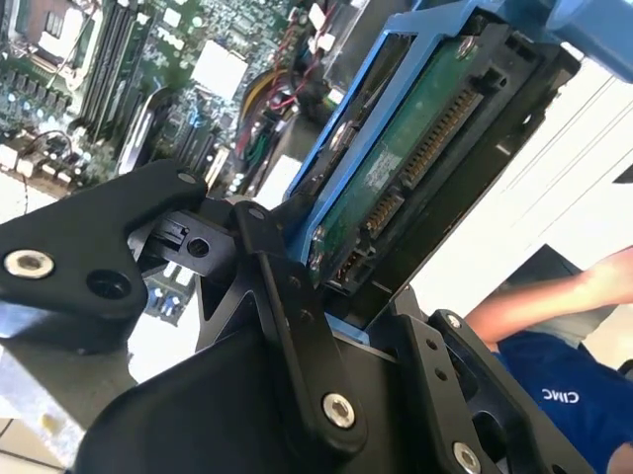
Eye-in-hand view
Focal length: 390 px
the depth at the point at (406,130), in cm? 10.8cm
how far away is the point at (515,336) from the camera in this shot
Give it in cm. 87.5cm
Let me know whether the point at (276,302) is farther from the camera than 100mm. No
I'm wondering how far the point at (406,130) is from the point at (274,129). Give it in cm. 34.6cm
